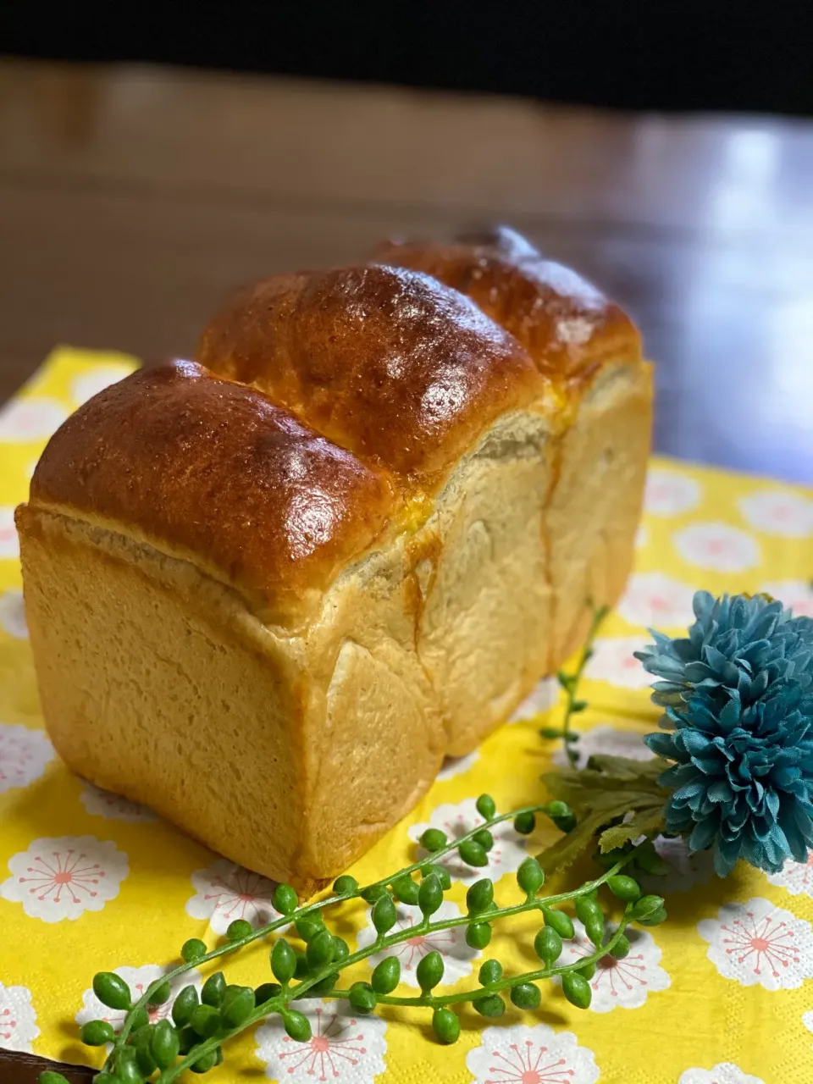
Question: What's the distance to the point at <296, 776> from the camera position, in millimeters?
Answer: roughly 479 millimeters

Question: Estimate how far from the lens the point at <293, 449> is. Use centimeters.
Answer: roughly 47.9 centimeters

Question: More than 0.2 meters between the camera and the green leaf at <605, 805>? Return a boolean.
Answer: true

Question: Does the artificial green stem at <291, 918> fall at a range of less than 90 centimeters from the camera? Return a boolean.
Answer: true

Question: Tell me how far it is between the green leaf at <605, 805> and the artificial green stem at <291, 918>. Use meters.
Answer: roughly 0.100 meters

